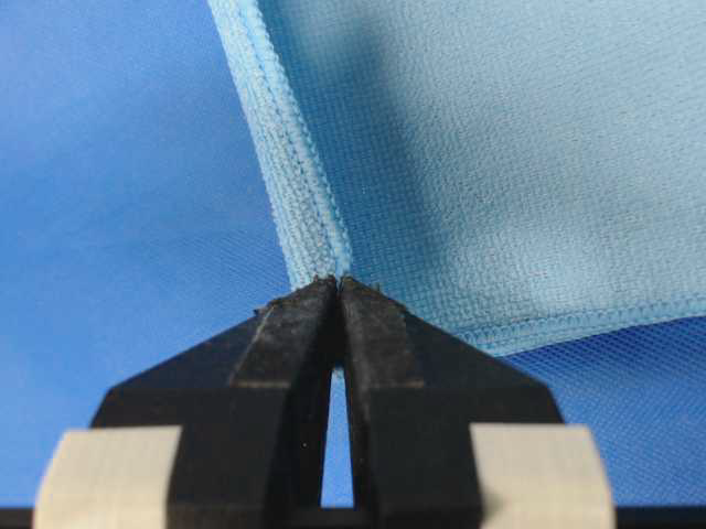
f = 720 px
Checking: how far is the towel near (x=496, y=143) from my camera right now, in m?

~0.184 meters.

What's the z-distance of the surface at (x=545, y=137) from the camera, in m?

~0.183 meters.

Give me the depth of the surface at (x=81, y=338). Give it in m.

~0.222 meters.

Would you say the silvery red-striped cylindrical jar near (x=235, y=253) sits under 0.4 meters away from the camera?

I can't see the silvery red-striped cylindrical jar here.

